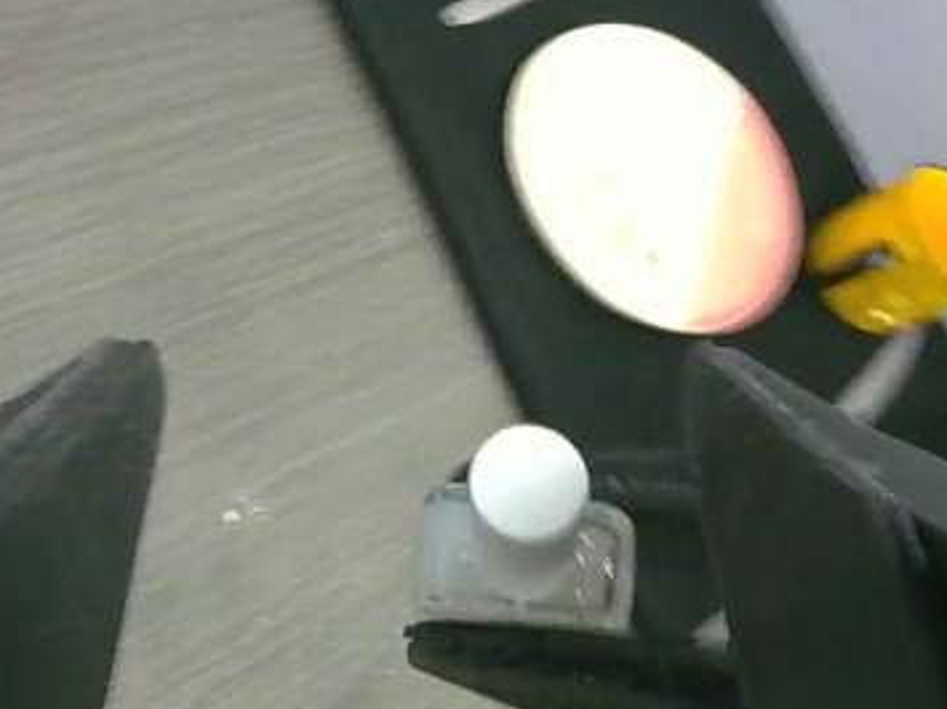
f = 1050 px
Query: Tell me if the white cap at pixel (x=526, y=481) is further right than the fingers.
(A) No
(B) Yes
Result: B
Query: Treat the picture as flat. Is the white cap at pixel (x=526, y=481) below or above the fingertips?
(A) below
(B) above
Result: A
